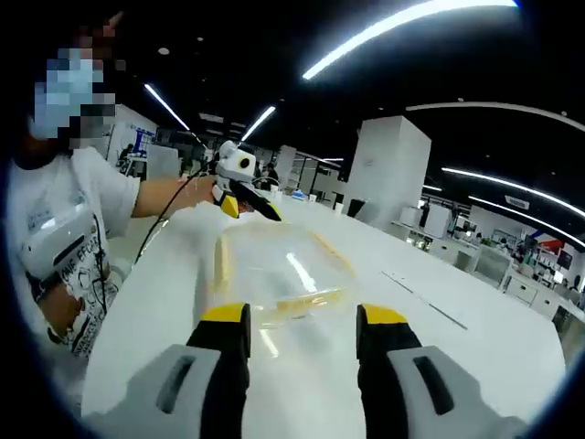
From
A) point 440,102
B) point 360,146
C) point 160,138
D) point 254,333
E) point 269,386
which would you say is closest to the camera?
point 269,386

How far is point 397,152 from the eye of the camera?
2736 mm

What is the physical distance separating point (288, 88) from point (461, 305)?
3.877m

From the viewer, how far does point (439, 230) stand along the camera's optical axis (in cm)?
202.8

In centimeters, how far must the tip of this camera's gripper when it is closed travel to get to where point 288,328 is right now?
12.3

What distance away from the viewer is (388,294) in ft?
1.247

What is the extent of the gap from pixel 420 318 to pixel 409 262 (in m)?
0.430

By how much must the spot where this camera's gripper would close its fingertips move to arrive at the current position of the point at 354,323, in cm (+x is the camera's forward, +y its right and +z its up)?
(13.1, 6.4, -9.6)

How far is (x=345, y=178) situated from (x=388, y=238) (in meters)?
3.040

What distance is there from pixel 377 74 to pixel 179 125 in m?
5.435

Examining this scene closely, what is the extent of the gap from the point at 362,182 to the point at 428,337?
3.407 m

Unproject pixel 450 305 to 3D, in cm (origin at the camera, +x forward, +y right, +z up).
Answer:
(36.2, 37.9, -21.2)

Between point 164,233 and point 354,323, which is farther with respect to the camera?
point 164,233

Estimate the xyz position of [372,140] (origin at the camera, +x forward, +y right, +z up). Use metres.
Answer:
(3.229, 1.279, 1.559)

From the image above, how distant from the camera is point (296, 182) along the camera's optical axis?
235.57 inches

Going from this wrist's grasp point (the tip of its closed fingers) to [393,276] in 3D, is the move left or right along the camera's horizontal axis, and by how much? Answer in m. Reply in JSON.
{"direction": "right", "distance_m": 0.241}

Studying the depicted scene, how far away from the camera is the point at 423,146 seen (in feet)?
9.741

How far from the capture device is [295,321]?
236 millimetres

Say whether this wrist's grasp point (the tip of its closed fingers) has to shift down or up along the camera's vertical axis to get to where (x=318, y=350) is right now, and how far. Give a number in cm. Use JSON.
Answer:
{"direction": "down", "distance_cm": 9.4}

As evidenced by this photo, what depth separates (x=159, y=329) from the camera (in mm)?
138

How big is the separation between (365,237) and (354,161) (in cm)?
310.3

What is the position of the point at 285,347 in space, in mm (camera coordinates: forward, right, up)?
(186, -21, -140)

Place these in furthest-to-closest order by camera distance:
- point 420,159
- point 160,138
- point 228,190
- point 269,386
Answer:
point 160,138, point 420,159, point 228,190, point 269,386

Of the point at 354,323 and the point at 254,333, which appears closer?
the point at 254,333

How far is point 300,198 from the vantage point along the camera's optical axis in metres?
1.809

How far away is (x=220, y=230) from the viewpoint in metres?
0.499

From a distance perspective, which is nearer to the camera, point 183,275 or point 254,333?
point 254,333
